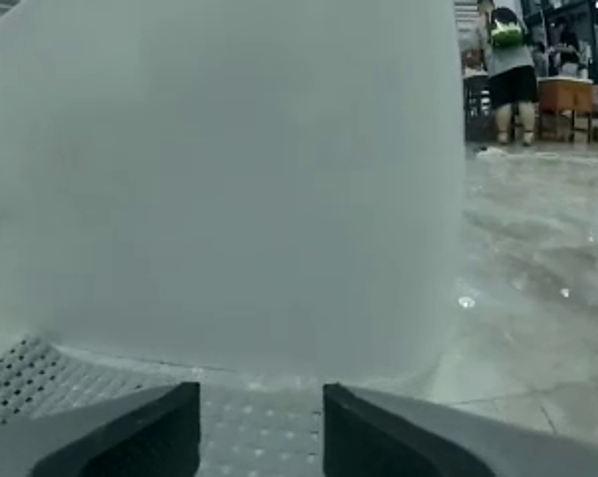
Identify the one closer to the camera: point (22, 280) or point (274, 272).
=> point (274, 272)
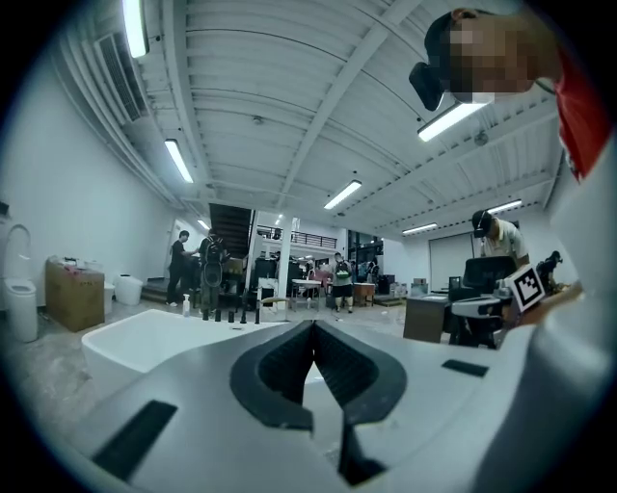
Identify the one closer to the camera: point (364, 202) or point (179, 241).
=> point (179, 241)
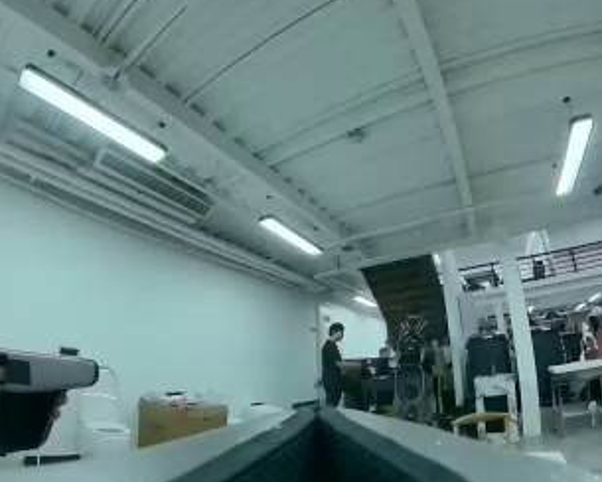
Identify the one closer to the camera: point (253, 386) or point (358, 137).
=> point (358, 137)
